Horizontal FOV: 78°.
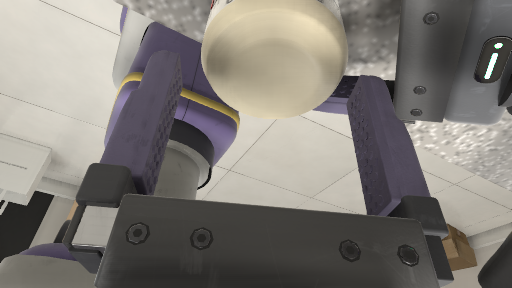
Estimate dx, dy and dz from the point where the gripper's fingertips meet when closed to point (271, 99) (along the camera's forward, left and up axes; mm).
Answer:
(11, -2, -6)

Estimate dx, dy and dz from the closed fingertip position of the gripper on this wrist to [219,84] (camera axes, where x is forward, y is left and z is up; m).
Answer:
(0.008, 0.021, 0.000)

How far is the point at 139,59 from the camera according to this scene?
36.5cm

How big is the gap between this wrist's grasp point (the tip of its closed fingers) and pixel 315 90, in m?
0.021

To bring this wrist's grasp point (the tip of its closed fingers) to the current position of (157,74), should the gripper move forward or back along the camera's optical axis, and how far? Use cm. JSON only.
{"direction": "back", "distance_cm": 1.9}

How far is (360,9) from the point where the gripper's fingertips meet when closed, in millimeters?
80

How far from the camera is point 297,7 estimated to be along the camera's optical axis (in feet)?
0.365

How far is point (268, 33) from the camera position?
4.49 inches

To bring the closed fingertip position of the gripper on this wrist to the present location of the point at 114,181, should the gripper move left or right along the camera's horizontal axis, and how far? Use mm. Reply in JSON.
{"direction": "left", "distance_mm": 40}

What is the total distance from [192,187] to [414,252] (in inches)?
11.67

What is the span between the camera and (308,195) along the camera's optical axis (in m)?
2.079

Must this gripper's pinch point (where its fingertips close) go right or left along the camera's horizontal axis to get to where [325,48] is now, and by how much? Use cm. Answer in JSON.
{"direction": "right", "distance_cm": 2.1}

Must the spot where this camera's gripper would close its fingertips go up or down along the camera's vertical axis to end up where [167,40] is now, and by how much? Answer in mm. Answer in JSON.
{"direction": "up", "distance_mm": 103}

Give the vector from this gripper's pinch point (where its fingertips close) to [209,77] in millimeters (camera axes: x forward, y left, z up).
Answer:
(7, 25, 2)

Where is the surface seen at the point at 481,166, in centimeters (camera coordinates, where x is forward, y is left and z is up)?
(27.5, -19.5, -1.9)

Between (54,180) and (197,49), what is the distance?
2077mm

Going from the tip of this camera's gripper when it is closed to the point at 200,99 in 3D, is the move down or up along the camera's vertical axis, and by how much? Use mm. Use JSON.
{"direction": "up", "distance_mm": 25}

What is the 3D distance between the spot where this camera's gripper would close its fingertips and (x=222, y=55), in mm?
20

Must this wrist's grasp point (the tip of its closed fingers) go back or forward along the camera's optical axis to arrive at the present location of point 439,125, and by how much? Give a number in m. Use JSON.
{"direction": "forward", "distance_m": 0.109}

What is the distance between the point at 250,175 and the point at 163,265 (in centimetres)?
186.4
